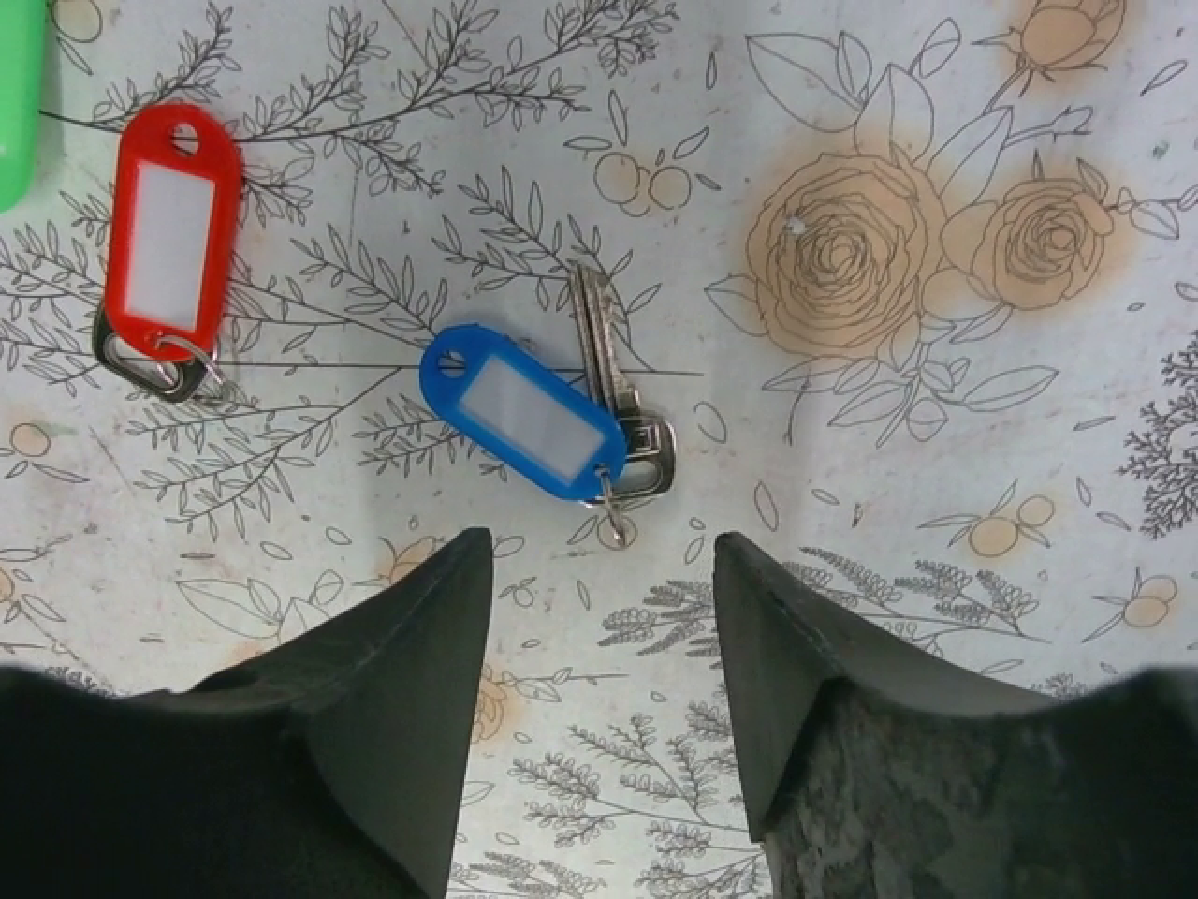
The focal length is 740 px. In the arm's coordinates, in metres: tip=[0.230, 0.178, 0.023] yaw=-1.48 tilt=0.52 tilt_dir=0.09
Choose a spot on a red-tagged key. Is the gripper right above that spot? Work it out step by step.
Red-tagged key: at (173, 244)
Going straight down, the gripper lands at: (603, 511)
Error right in the picture ≈ -0.083 m
Error up in the picture ≈ 0.060 m
Picture right, in the arm's axes = (cos(yaw), sin(yaw)) = (cos(-1.48), sin(-1.48)) = (0.091, -0.996)
Picture up, in the arm's axes = (-sin(yaw), cos(yaw)) = (0.996, 0.091)
Move = error right × picture right + error up × picture up = -0.083 × (0.091, -0.996) + 0.060 × (0.996, 0.091) = (0.052, 0.088) m
Goal = tip + move = (0.230, 0.178) + (0.052, 0.088) = (0.282, 0.266) m
Length of the move = √(0.052² + 0.088²) = 0.102 m
Lined up (within 0.02 m)? 0.102 ≥ 0.02, so no
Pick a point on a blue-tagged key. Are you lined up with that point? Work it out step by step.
Blue-tagged key: at (525, 412)
Going straight down, the gripper lands at: (603, 511)
Error right in the picture ≈ -0.017 m
Error up in the picture ≈ 0.024 m
Picture right, in the arm's axes = (cos(yaw), sin(yaw)) = (cos(-1.48), sin(-1.48)) = (0.091, -0.996)
Picture up, in the arm's axes = (-sin(yaw), cos(yaw)) = (0.996, 0.091)
Move = error right × picture right + error up × picture up = -0.017 × (0.091, -0.996) + 0.024 × (0.996, 0.091) = (0.022, 0.019) m
Goal = tip + move = (0.230, 0.178) + (0.022, 0.019) = (0.252, 0.197) m
Length of the move = √(0.022² + 0.019²) = 0.029 m
Lined up (within 0.02 m)? 0.029 ≥ 0.02, so no
